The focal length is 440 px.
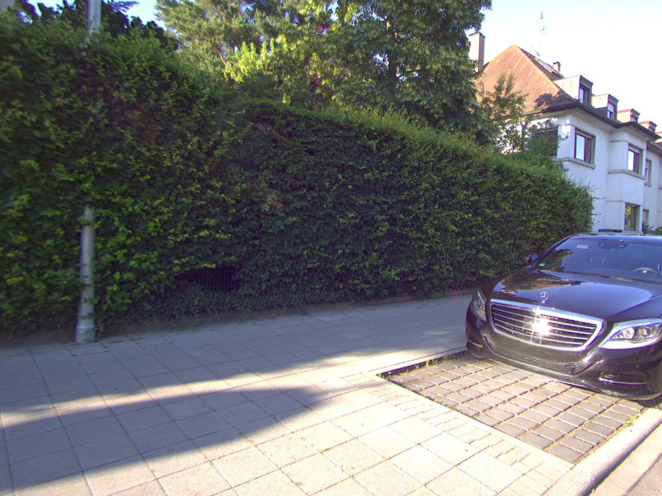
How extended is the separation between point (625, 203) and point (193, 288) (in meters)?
23.2

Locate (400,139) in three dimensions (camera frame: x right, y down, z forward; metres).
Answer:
(1.14, -1.71, 7.22)

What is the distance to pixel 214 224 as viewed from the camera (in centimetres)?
565

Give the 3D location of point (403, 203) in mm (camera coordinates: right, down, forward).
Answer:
(1225, -717, 7428)

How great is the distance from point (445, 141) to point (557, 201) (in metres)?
5.06

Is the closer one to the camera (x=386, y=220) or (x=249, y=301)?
(x=249, y=301)

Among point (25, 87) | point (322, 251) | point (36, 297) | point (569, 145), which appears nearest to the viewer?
point (25, 87)

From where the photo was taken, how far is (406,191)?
7387 millimetres

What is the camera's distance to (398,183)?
23.9 ft

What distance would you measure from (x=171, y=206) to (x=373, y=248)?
10.7 feet

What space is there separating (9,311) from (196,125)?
2659 millimetres

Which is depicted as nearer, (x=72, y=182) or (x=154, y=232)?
(x=72, y=182)

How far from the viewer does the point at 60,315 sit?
478 centimetres

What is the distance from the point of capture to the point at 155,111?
5.01m

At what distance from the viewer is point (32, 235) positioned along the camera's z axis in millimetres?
4561

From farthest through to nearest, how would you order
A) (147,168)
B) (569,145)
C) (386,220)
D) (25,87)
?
(569,145) > (386,220) > (147,168) > (25,87)

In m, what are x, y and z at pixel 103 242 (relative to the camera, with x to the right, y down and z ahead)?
(-2.43, -0.06, 4.92)

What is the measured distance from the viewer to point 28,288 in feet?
15.0

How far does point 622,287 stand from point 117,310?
5196mm

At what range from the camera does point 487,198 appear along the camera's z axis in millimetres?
9103

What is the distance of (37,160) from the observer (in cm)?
441

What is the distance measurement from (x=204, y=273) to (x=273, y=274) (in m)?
0.94

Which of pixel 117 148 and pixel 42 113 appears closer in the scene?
pixel 42 113
